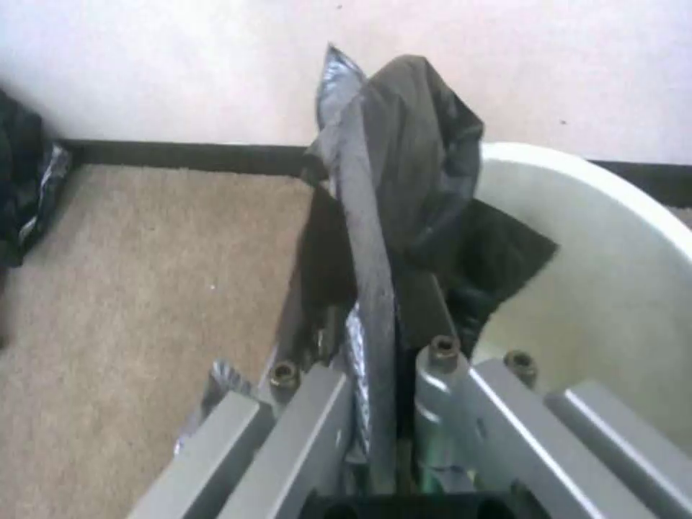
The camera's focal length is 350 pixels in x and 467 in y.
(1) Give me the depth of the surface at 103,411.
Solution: Maybe 21.5 inches.
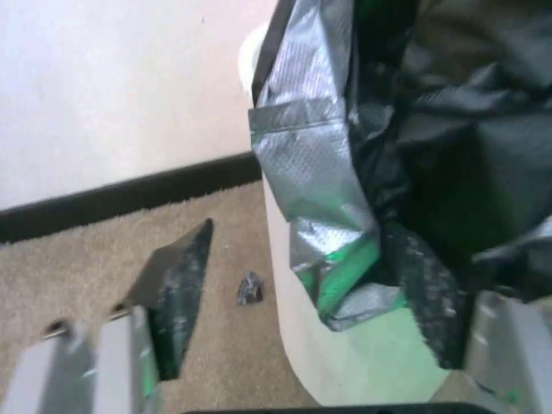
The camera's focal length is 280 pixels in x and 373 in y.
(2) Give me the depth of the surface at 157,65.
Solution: Maybe 16.9 inches.
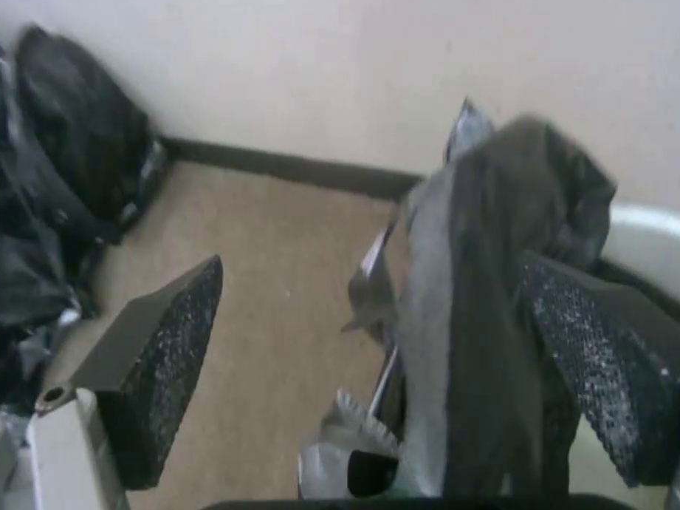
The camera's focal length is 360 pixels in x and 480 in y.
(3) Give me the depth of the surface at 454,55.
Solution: Maybe 16.3 inches.
